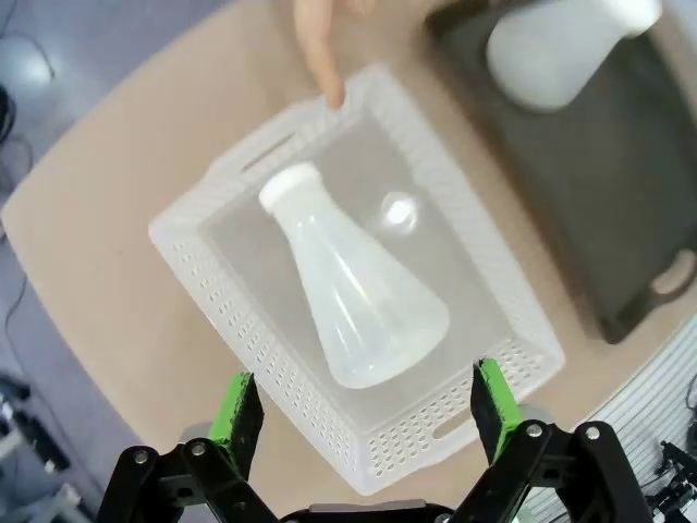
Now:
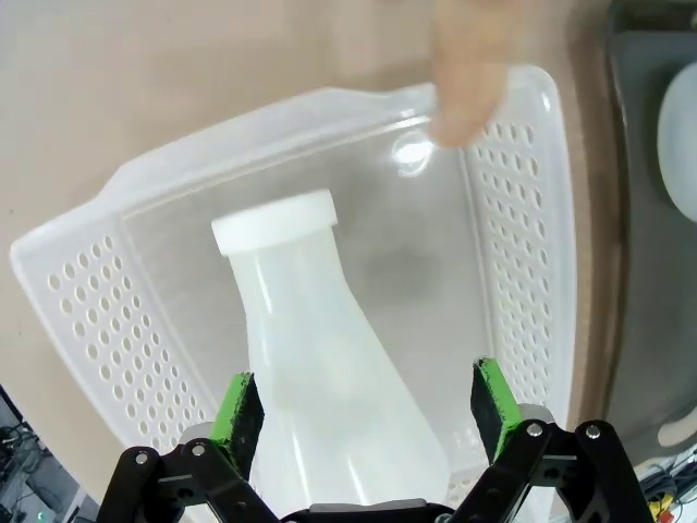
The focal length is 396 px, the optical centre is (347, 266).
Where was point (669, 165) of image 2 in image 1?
[513, 80]
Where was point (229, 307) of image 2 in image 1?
[278, 262]
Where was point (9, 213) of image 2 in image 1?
[117, 252]
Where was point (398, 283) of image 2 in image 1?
[373, 213]
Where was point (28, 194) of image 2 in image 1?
[132, 235]
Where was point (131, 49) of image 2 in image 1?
[184, 131]
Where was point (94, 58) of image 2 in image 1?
[162, 142]
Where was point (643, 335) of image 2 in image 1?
[570, 200]
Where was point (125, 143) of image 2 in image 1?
[194, 183]
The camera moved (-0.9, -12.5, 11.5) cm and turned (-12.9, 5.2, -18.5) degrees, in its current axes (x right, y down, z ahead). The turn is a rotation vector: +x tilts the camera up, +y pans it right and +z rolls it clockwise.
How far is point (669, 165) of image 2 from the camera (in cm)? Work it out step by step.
Match in image 1: (513, 80)
Lens distortion: too large to triangulate
Depth by eye ≈ 17.5 cm
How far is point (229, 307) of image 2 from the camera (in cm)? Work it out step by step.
Match in image 1: (278, 262)
Lens distortion: small
Corrected for the turn = (278, 262) rotated by (12.9, -5.2, 18.5) degrees = (258, 142)
Shift in y = 142 − 307 = -165 px
Pixels from centre = 142 − 266 = -124 px
Depth = (focal length × move down − pixels from centre × move ahead) ÷ shift = (396 × (-12.5) − (-124) × 11.5) ÷ (-165) = (-4950 − (-1426)) ÷ (-165) = -3524 ÷ (-165) = 21.4 cm
